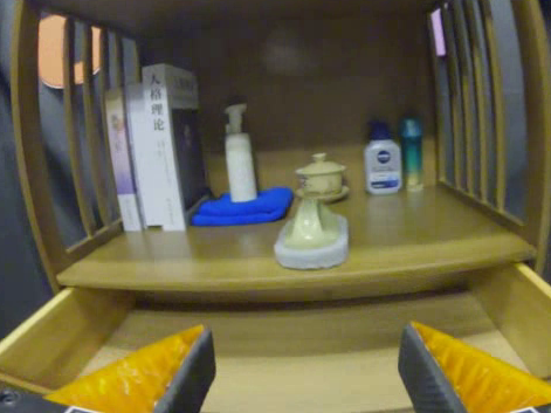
Operator: How much farther than the wooden drawer seen at [549, 319] is the white pump bottle seen at [239, 155] from the camera in cm? Number only.
Robot: 37.1
Operator: Distance of the small lidded cup seen at [319, 176] from the lens in cm? Number only.
Robot: 59.3
Operator: Pick the nearer of the surface at [56, 200] and the blue cloth seen at [243, 207].
Robot: blue cloth seen at [243, 207]
Operator: I need to know which of the surface at [534, 38] and the surface at [241, 122] is farther from the camera.
Robot: surface at [241, 122]
Operator: Which is the far one, the surface at [225, 269] or the surface at [356, 392]?
Robot: surface at [225, 269]
Operator: how about the surface at [397, 125], is it farther than 28 centimeters from the camera
Robot: yes
